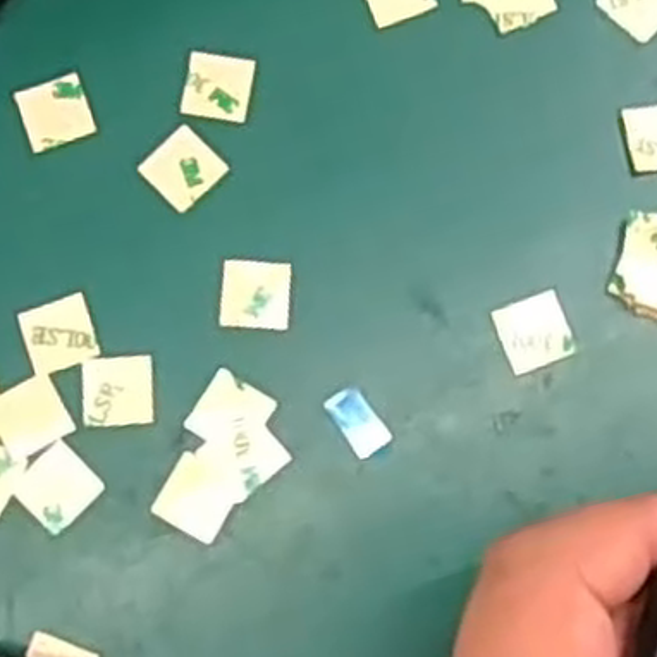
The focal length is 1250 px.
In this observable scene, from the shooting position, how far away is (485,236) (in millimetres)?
286

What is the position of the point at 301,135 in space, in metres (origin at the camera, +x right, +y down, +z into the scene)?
(-0.006, -0.045, 0.291)

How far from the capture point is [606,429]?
0.28m

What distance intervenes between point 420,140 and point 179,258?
0.06 metres

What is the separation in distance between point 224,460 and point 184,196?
0.06 metres

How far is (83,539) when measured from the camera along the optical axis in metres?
0.28

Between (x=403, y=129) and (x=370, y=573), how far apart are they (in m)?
0.10

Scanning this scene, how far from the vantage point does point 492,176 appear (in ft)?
0.94

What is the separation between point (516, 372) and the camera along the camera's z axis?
28.0 cm

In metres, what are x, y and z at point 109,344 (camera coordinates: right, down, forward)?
(-0.049, 0.004, 0.284)

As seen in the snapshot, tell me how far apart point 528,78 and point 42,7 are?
0.381 ft

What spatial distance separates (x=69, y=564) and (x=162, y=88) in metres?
0.11

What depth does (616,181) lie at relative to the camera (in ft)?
0.93

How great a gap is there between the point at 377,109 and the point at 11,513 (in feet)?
0.41

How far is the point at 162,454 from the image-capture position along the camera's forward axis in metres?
0.28

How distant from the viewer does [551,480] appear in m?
0.28

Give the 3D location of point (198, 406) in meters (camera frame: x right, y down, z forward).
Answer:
(-0.029, 0.017, 0.281)

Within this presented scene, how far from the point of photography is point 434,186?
288 millimetres
